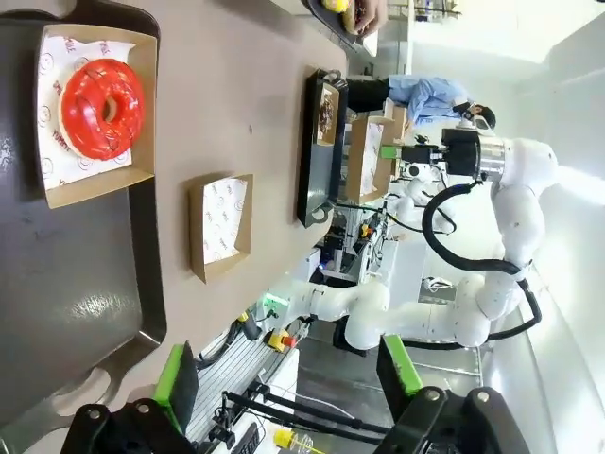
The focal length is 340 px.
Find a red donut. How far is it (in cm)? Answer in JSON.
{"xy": [101, 109], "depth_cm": 24.5}
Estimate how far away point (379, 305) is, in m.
1.041
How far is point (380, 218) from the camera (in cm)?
288.0
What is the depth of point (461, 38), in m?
3.393
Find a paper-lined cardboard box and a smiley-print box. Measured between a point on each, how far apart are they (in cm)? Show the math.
Paper-lined cardboard box: pixel (360, 125), depth ≈ 55.3 cm
Smiley-print box: pixel (219, 198), depth ≈ 52.7 cm
Gap in the image plane ≈ 26.2 cm
Depth gap = 55.3 - 52.7 = 2.6 cm
Total distance = √(gap in the image plane² + depth gap²) = √(26.2² + 2.6²) = 26.3 cm
